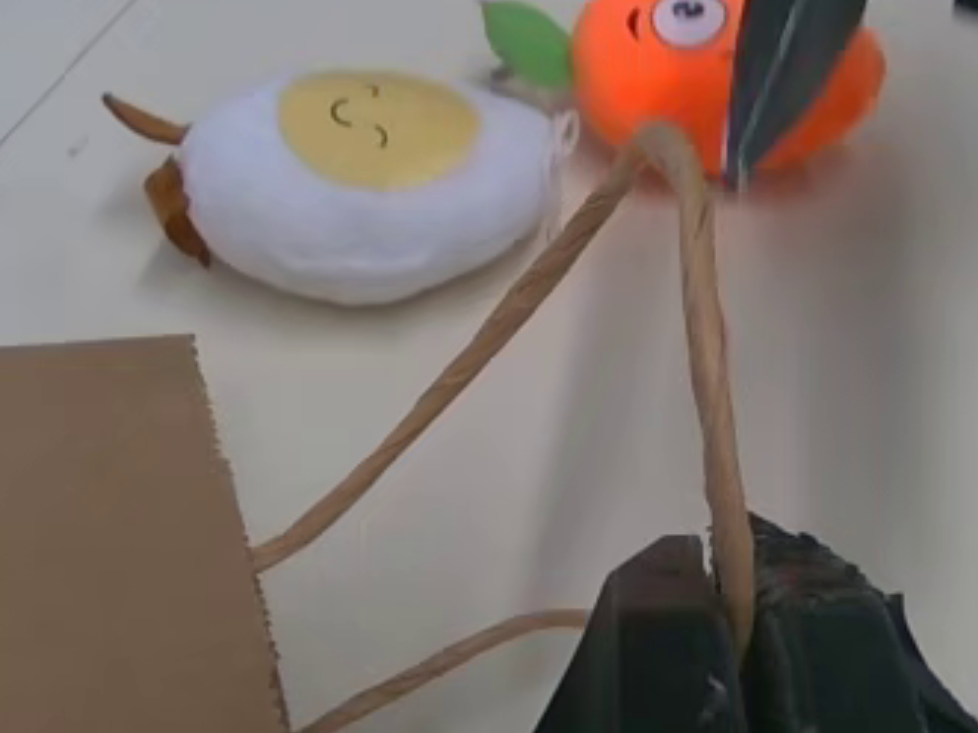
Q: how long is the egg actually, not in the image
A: Roughly 10.1 centimetres
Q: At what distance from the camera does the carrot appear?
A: Roughly 31.5 centimetres
